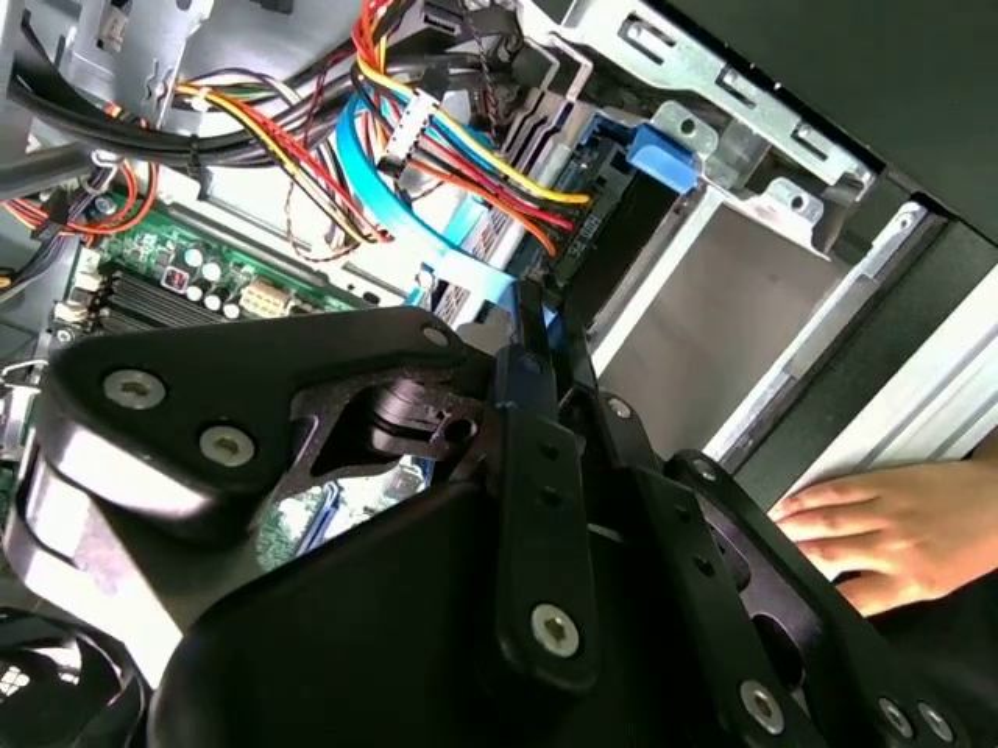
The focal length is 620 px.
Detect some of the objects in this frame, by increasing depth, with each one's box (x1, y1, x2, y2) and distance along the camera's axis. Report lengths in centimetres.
white connector: [379, 90, 440, 173], 13.5 cm
colored wire bundle: [351, 0, 589, 257], 14.6 cm
black cable: [9, 23, 476, 168], 18.4 cm
colored wire bundle: [176, 83, 387, 245], 22.4 cm
colored wire bundle: [5, 164, 159, 238], 24.3 cm
black cable: [457, 0, 499, 142], 24.4 cm
colored wire bundle: [0, 168, 112, 304], 27.8 cm
green circuit board: [100, 210, 362, 312], 29.0 cm
green circuit board: [256, 486, 323, 570], 37.4 cm

